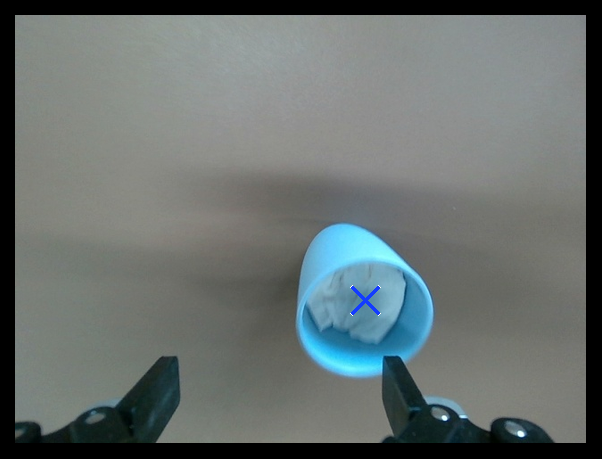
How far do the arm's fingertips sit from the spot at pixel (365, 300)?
~101 mm

